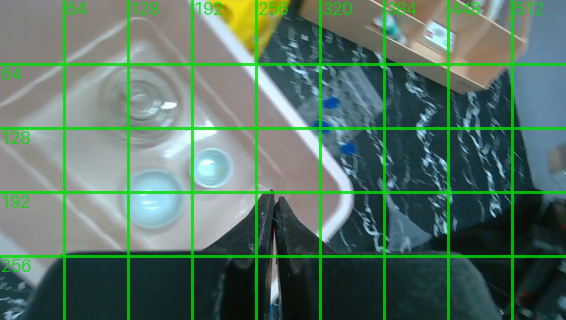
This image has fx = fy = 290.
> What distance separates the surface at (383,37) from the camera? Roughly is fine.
398 mm
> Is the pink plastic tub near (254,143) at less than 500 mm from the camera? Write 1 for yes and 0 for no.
1
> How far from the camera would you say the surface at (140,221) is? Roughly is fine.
312 mm
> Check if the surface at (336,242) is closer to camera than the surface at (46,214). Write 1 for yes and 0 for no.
0
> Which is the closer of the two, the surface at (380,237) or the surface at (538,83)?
the surface at (380,237)
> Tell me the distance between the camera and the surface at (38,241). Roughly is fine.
193 mm
